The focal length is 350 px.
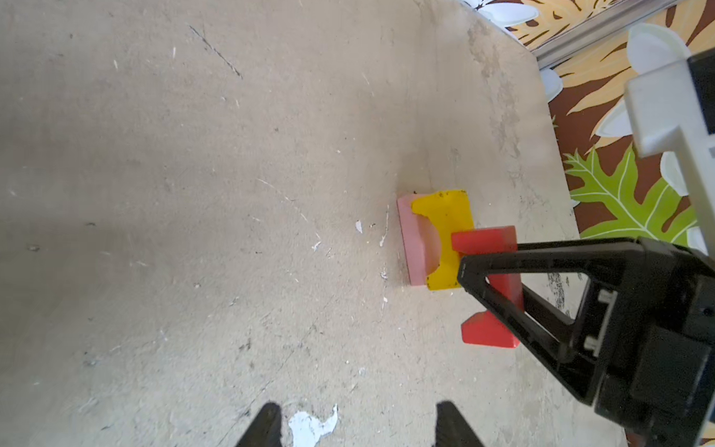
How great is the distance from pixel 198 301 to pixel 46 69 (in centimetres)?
9.9

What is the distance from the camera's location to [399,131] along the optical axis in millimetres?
275

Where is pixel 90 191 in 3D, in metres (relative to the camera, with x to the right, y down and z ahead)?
(-0.100, -0.011, 0.132)

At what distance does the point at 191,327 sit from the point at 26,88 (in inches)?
3.96

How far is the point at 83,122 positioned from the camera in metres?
0.134

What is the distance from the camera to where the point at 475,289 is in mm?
191

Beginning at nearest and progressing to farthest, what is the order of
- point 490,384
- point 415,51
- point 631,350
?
point 631,350, point 490,384, point 415,51

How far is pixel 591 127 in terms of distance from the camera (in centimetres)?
60.6

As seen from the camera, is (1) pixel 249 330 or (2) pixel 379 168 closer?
(1) pixel 249 330

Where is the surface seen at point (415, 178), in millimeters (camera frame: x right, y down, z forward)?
(46, -33, 277)

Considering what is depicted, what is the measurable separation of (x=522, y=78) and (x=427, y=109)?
0.285 m

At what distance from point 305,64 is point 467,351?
233 millimetres

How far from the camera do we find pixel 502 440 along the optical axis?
0.289 m

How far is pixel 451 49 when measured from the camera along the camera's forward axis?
0.368 meters

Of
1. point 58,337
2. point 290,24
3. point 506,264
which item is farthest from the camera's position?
point 290,24

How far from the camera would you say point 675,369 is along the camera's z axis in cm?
11.9

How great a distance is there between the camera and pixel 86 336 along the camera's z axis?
12.3cm

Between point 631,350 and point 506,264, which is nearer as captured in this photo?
point 631,350

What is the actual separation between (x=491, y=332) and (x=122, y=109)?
20.6cm

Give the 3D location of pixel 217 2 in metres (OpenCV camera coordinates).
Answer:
(-0.074, -0.109, 0.185)

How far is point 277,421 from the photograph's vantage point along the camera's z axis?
8.7 cm

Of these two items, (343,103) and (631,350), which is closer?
(631,350)

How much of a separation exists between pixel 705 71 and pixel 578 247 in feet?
0.256
